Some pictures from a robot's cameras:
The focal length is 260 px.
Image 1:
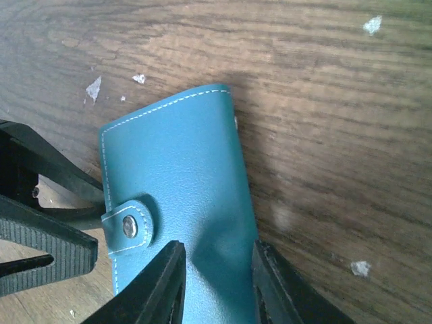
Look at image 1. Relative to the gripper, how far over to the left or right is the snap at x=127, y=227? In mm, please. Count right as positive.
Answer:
-39
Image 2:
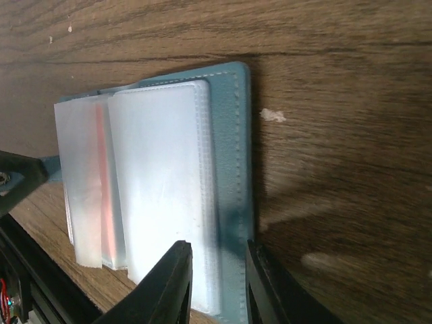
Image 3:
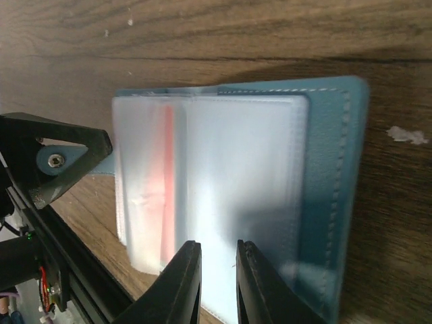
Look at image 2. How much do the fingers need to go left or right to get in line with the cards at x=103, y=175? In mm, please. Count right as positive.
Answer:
-63
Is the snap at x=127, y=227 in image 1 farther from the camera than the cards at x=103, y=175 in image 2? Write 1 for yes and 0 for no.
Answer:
0
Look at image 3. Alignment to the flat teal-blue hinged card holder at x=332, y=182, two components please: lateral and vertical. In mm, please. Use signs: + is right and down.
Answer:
35, -31
